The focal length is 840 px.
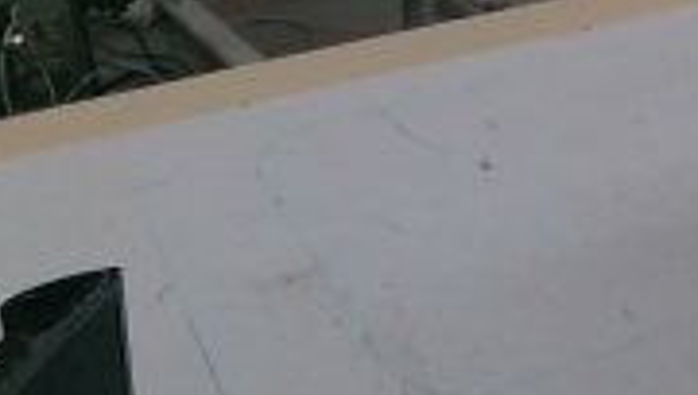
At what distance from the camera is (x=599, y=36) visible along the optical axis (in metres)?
0.47

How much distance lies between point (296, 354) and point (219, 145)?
135 mm

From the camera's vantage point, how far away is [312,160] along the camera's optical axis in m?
0.38

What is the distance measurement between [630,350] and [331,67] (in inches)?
9.57

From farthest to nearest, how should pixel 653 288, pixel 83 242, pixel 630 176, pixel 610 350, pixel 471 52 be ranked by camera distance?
pixel 471 52 → pixel 630 176 → pixel 83 242 → pixel 653 288 → pixel 610 350

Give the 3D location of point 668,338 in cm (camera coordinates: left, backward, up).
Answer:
(-11.3, -29.0, -5.0)

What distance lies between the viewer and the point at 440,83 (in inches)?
17.02

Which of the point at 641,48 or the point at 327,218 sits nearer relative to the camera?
the point at 327,218

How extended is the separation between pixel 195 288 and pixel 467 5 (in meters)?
1.66

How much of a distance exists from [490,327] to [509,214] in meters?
0.07

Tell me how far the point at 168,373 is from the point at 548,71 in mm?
257

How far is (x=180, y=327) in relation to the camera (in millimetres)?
303

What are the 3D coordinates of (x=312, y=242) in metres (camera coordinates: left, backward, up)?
(0.015, -0.338, -0.018)

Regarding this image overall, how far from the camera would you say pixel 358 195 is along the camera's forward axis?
36.1 centimetres

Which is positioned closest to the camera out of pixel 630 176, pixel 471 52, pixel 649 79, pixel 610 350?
pixel 610 350

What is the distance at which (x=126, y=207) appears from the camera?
360mm

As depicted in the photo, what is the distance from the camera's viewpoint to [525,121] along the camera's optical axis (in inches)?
15.85

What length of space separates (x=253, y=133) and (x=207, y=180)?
4.0 centimetres

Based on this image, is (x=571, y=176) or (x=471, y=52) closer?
(x=571, y=176)

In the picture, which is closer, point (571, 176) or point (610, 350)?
point (610, 350)

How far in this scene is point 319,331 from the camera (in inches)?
11.80

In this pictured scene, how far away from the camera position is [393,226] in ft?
1.13

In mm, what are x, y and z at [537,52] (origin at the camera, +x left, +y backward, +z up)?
(-100, -456, 76)
